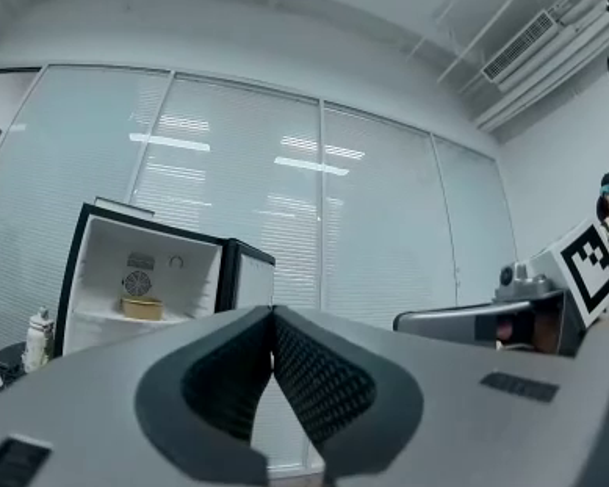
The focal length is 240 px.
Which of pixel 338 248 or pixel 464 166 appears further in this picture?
pixel 464 166

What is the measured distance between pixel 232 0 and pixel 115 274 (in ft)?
8.365

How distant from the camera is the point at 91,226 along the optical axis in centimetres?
43.7

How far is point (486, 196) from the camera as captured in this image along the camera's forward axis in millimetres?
2063

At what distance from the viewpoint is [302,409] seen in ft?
0.315

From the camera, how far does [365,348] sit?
0.079 m

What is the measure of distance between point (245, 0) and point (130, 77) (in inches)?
57.64

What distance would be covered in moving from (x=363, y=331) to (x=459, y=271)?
79.33 inches

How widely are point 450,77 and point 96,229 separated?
3.532m

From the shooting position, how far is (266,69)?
1.429 meters

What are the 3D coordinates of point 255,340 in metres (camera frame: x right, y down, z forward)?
(-0.021, 0.044, 0.105)

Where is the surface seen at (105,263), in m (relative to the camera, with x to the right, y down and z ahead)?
(-0.610, 0.092, 0.592)

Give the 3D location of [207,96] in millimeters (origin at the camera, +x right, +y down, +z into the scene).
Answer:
(-620, -952, 1254)

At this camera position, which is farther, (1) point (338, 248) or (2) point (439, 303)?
(2) point (439, 303)

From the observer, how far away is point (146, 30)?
1119 millimetres

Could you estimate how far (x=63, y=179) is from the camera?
0.865 m

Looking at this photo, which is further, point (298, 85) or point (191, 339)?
point (298, 85)

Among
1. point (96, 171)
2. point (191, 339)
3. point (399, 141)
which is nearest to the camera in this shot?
point (191, 339)

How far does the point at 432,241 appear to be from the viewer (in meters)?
1.674

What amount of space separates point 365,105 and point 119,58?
6.399ft

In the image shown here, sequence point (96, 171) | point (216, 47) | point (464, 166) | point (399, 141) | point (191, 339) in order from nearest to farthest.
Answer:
point (191, 339) < point (96, 171) < point (216, 47) < point (399, 141) < point (464, 166)

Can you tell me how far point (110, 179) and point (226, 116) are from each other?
797mm

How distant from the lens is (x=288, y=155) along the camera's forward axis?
1.384 meters
